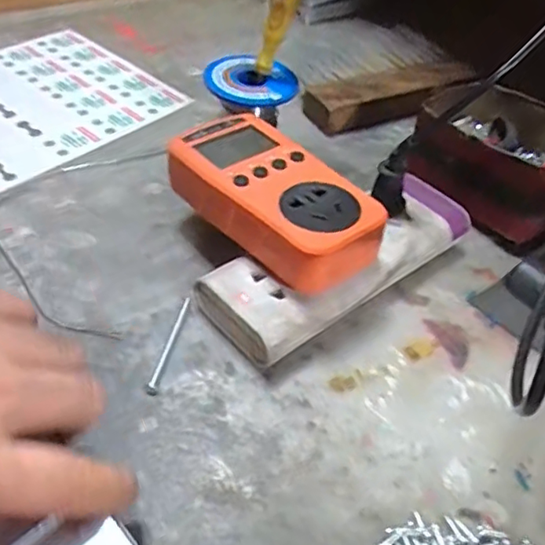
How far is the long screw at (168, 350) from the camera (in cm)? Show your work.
Edges: (187, 296), (149, 395)
True size ≈ 5.6 cm
Apparent size = √((187 - 149)² + (395 - 296)²) = 106 px
Focal length ≈ 580 px
Distance = focal length × true size / apparent size = 580 × 5.6 / 106 = 30.6 cm
